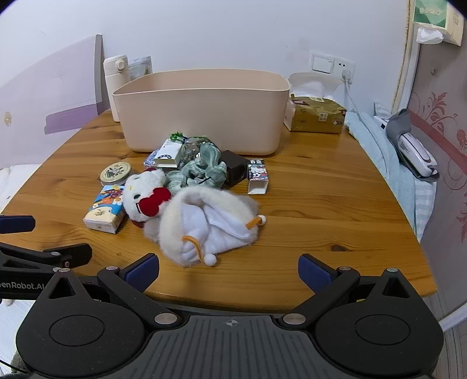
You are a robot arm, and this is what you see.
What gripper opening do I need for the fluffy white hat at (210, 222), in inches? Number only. 3.6
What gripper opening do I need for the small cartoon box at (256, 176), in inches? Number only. 1.0
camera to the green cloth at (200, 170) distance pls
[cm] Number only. 28.0
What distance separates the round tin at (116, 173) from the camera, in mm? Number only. 283
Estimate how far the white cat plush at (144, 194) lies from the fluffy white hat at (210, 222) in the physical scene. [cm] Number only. 7.6
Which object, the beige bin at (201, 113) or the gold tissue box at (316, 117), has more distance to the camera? gold tissue box
